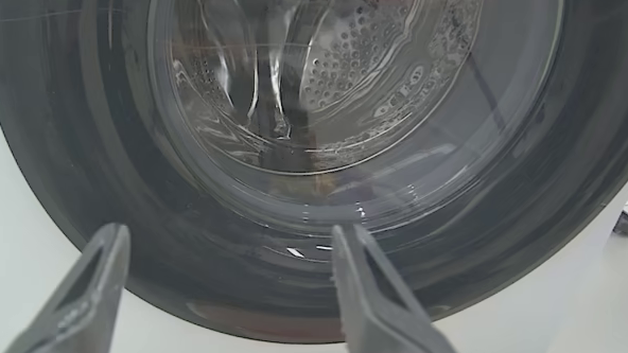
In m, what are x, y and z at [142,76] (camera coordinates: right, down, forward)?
(-0.118, -0.069, 0.354)

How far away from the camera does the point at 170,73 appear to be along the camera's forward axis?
0.370 metres

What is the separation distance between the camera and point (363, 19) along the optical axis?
436 mm

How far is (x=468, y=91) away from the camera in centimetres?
47.2

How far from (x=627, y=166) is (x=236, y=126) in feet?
1.062

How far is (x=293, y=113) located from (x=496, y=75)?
6.69 inches

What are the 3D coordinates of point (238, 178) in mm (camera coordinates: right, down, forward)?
(-62, 2, 426)

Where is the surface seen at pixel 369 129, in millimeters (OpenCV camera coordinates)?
(48, -39, 470)

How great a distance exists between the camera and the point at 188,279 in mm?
428

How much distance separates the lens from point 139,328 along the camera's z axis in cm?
47.8

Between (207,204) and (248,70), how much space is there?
0.366ft

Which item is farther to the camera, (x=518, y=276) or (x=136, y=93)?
(x=518, y=276)

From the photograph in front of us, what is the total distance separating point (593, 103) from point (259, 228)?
0.917 feet

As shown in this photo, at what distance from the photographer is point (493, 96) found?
1.532 ft

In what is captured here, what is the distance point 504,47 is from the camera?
0.457 m

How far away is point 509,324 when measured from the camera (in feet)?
1.957

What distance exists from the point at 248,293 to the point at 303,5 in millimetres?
239

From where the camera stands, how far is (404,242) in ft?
1.532

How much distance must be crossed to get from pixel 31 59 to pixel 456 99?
340 millimetres

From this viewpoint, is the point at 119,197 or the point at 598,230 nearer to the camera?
the point at 119,197
